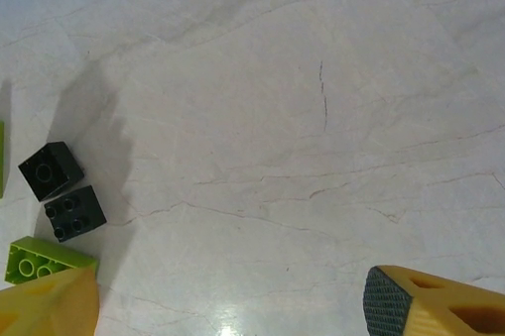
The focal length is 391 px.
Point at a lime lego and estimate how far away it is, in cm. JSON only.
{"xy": [42, 260], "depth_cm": 29.5}
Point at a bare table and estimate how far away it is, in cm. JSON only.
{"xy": [330, 102], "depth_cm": 25.8}
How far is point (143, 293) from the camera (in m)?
0.30
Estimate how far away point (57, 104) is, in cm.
30.0
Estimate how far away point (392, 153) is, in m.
0.25
